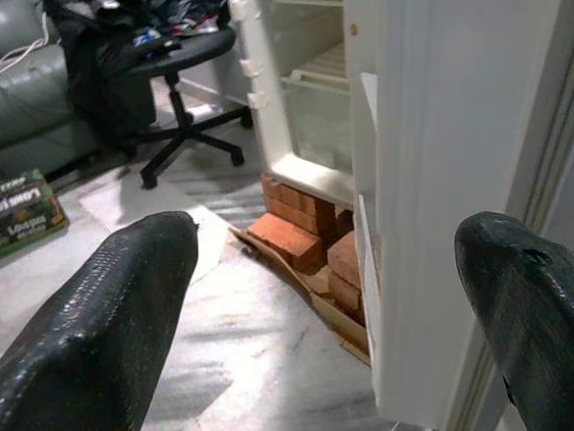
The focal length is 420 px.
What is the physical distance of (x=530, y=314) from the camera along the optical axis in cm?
7.0

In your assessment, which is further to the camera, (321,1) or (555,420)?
(321,1)

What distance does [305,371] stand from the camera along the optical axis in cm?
89.0

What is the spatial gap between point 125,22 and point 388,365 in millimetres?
1178

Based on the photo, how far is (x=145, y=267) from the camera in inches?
2.85

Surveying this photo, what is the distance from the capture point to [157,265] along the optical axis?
0.077 metres

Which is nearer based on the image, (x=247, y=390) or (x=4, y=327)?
(x=247, y=390)

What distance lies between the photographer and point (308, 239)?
1.091 meters

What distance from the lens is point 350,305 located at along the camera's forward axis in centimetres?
90.8

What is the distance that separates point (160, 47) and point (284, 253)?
724 millimetres

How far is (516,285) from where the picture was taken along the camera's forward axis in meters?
0.074

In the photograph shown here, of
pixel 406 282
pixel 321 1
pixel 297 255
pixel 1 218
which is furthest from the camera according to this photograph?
pixel 1 218

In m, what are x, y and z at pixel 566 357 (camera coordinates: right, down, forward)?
(0.043, 0.022, 0.062)

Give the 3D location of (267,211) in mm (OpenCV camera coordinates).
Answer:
(-57, -11, 1209)

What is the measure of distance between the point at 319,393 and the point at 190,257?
0.836 m

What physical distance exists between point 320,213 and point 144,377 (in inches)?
39.09

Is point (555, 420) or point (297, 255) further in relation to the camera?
point (297, 255)

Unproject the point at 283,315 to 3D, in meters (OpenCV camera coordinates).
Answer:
(-0.008, 0.241, 1.002)

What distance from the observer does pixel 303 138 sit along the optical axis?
1.043 metres

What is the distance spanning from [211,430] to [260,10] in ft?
2.844

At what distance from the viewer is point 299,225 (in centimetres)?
112.6

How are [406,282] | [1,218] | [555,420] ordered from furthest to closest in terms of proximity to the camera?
[1,218], [406,282], [555,420]

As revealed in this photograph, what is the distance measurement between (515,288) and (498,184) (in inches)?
10.98
